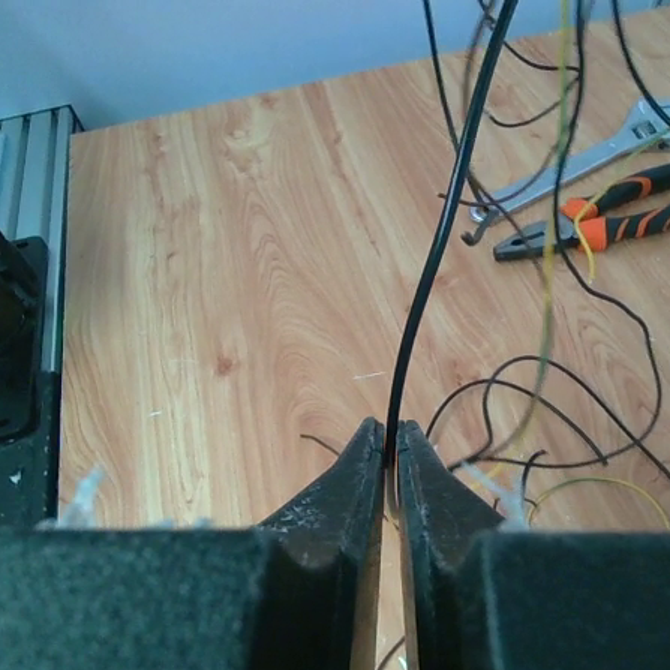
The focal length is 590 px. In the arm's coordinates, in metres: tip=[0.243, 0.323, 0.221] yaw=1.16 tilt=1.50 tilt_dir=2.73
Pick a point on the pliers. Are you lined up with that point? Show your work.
Pliers: pixel (603, 231)
Going straight down, the gripper lands at: (394, 617)
Error right in the image ≈ 0.163 m
Error up in the image ≈ 0.270 m
Image right, in the arm's axes = (cos(yaw), sin(yaw)) = (cos(1.16), sin(1.16)) = (0.399, 0.917)
Image up, in the arm's axes = (-sin(yaw), cos(yaw)) = (-0.917, 0.399)
Move = error right × image right + error up × image up = 0.163 × (0.399, 0.917) + 0.270 × (-0.917, 0.399) = (-0.183, 0.257) m
Goal = tip + move = (0.243, 0.323) + (-0.183, 0.257) = (0.060, 0.580) m
Length of the move = √((-0.183)² + 0.257²) = 0.315 m
Lined up (within 0.02 m)? 0.315 ≥ 0.02, so no
